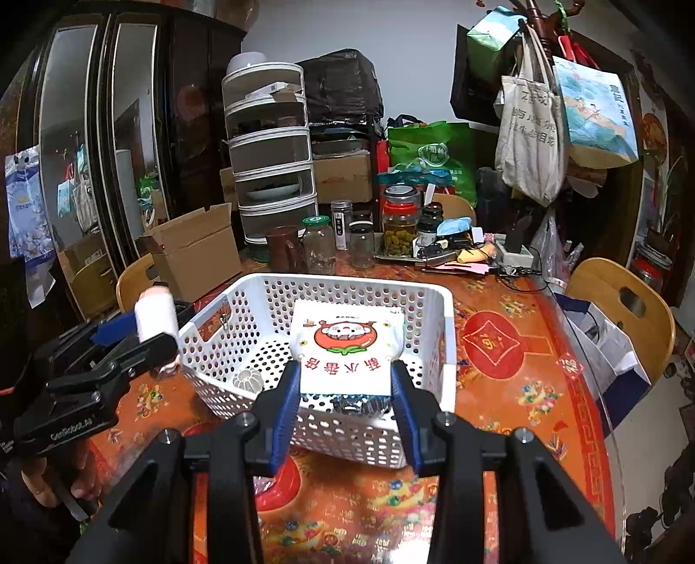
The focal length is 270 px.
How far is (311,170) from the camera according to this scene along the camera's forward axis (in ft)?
2.31

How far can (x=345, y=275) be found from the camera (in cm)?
65.4

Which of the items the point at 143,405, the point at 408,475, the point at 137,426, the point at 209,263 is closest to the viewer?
the point at 408,475

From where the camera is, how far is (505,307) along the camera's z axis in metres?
0.47

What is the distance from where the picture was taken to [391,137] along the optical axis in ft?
3.43

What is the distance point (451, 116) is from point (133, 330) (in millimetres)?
1515

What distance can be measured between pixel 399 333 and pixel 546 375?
34.6 cm

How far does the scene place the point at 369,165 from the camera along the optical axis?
1.01 m

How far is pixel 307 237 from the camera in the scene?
59.7cm

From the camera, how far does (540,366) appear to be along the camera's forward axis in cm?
33.2

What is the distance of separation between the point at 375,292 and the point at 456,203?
822 millimetres

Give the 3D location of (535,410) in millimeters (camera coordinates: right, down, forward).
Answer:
(259, 152, 270)

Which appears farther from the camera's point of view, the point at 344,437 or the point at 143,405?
the point at 143,405

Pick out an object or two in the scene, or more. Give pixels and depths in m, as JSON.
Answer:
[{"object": "towel", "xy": [154, 315], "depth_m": 0.164}, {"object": "stacked white container", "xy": [269, 156], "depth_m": 0.610}, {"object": "brown mug", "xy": [282, 250], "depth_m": 0.638}, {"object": "cardboard box", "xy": [196, 252], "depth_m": 0.568}, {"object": "red-orange cloth", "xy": [513, 391], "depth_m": 0.306}]

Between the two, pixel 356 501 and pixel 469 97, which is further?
pixel 469 97

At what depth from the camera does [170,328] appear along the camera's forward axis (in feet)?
0.53

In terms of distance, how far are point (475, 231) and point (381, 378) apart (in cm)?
68.2

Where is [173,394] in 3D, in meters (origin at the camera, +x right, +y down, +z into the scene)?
(-0.277, 0.155, 0.349)
